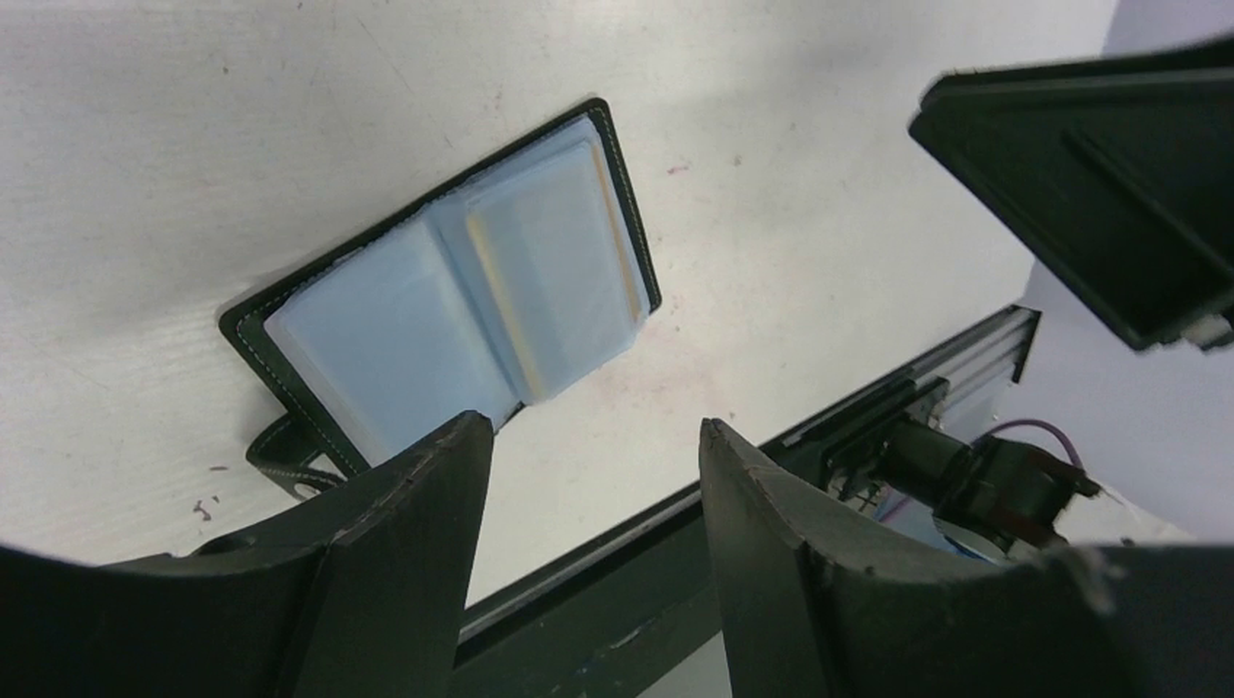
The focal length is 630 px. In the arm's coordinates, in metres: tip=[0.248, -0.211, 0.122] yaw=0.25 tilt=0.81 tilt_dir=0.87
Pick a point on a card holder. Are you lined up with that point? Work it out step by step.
Card holder: pixel (464, 309)
Where the gripper would land if it went straight down: (407, 302)
Error right in the picture ~ 0.023 m
Error up in the picture ~ -0.008 m
Picture right, in the arm's axes = (cos(yaw), sin(yaw)) = (cos(0.25), sin(0.25)) = (0.969, 0.247)
Picture up, in the arm's axes = (-sin(yaw), cos(yaw)) = (-0.247, 0.969)
Move = error right * picture right + error up * picture up = 0.023 * (0.969, 0.247) + (-0.008) * (-0.247, 0.969) = (0.024, -0.002) m
Target = tip + move = (0.248, -0.211) + (0.024, -0.002) = (0.272, -0.213) m
Length of the move = sqrt(0.024**2 + (-0.002)**2) = 0.024 m
Lined up (within 0.02 m)? 0.024 >= 0.02, so no
